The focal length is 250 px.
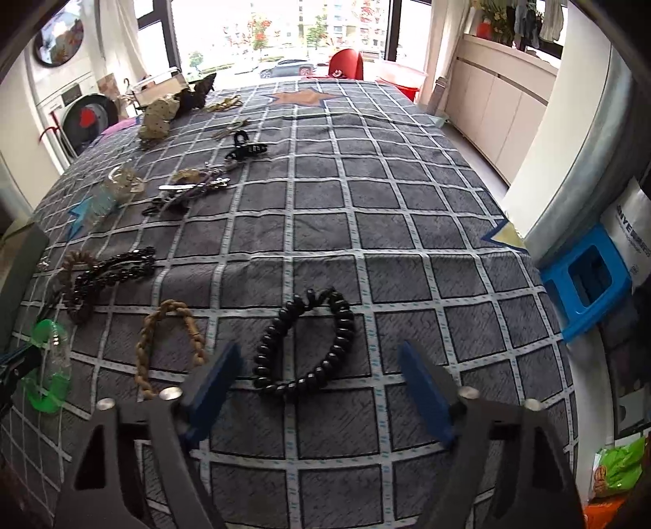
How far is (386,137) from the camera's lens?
0.811 feet

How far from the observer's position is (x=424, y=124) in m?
0.286

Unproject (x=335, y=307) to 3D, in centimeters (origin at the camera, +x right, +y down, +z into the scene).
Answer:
(0.9, 1.5, 12.7)

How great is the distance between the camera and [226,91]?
0.408 metres

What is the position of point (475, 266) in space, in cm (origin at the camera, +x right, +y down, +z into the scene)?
(10.9, -0.8, 14.9)

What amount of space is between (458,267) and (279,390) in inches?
5.19

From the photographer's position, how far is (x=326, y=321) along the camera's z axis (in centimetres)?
13.1

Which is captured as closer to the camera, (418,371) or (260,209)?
(418,371)

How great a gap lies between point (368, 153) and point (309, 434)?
23.7 centimetres

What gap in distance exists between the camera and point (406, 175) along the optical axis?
0.204 metres

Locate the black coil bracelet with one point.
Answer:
(305, 346)

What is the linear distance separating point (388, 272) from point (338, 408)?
8.3cm

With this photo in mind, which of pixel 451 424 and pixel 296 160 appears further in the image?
pixel 296 160

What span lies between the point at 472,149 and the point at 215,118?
1780 mm

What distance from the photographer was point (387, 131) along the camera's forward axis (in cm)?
26.0

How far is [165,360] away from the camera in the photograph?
0.378 ft

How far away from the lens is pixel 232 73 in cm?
144.4
